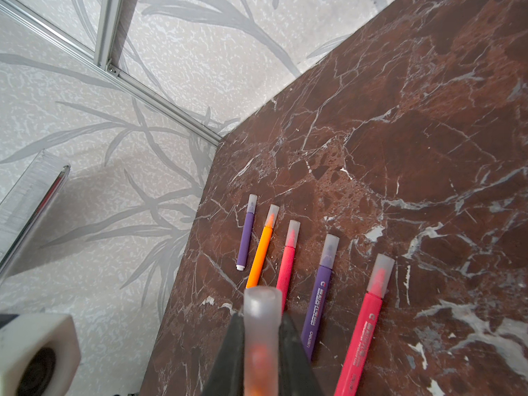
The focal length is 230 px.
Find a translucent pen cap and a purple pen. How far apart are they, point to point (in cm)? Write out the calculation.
Translucent pen cap: at (382, 269), depth: about 22.1 cm
Purple pen: at (244, 243), depth: about 41.8 cm
Gap in the image plane: about 14.5 cm
Depth gap = 41.8 - 22.1 = 19.7 cm
Total distance = sqrt(gap in the image plane^2 + depth gap^2) = sqrt(14.5^2 + 19.7^2) = 24.5 cm
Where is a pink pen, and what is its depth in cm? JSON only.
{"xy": [364, 330], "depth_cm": 21.0}
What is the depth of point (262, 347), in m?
0.084
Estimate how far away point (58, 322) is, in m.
0.094
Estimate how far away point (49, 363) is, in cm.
9.1
